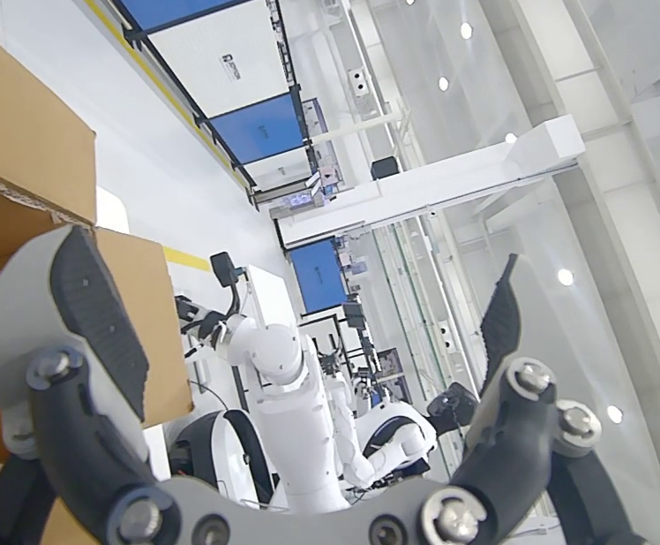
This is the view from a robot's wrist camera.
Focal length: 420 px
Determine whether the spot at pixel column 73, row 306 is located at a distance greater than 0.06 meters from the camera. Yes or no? Yes.
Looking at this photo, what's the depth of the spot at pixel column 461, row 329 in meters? Around 7.26 meters.
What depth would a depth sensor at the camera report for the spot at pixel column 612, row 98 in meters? Around 4.86 meters.
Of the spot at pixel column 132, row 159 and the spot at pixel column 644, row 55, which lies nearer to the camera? The spot at pixel column 132, row 159.
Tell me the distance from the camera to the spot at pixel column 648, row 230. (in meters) Around 4.83 meters.
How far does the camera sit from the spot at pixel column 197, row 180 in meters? Around 3.62 meters.
